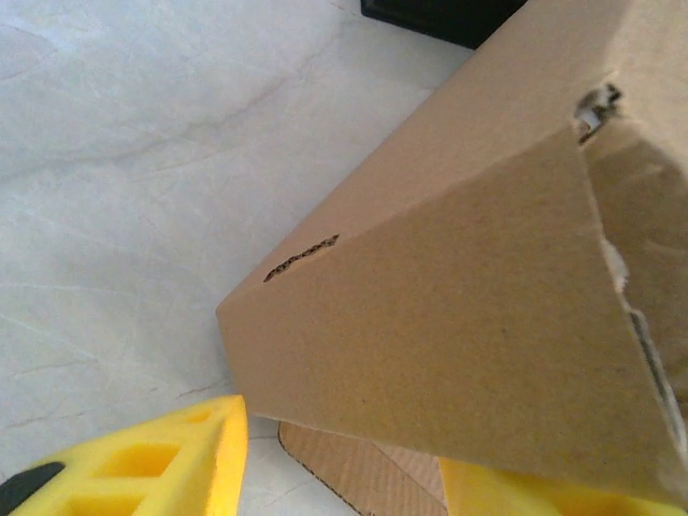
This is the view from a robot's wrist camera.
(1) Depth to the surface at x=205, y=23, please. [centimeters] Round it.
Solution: Approx. 22 centimeters
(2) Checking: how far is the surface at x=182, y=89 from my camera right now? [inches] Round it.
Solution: Approx. 8 inches
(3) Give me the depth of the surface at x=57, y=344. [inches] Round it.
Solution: Approx. 6 inches
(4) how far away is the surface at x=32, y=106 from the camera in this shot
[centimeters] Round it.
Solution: Approx. 18 centimeters
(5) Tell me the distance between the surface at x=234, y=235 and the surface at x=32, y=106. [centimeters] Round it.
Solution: Approx. 10 centimeters
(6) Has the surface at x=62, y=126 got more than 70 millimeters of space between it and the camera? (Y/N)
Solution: Y
